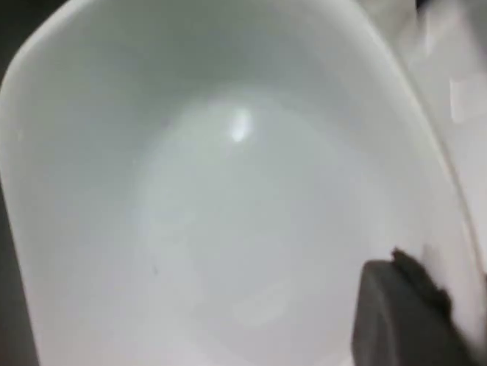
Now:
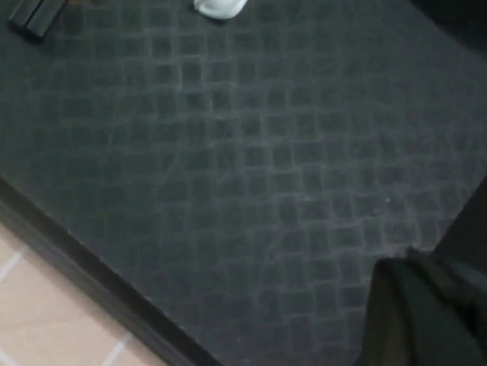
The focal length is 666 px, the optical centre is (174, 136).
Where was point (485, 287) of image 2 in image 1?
on the gripper
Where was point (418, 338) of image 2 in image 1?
on the gripper
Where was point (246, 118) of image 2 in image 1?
out of view
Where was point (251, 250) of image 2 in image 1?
out of view
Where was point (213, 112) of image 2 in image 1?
out of view
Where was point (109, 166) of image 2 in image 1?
out of view
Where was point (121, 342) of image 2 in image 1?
out of view
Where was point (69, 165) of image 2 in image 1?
out of view
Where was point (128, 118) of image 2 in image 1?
out of view
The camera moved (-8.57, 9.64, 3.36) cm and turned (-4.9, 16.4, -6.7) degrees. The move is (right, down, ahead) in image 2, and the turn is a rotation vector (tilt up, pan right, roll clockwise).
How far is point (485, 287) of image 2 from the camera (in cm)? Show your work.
Same point in image 1: it moves with the camera, so can't triangulate
Estimated depth ≈ 9.0 cm
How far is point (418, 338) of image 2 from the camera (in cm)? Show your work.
Same point in image 1: it moves with the camera, so can't triangulate
Estimated depth ≈ 8.2 cm
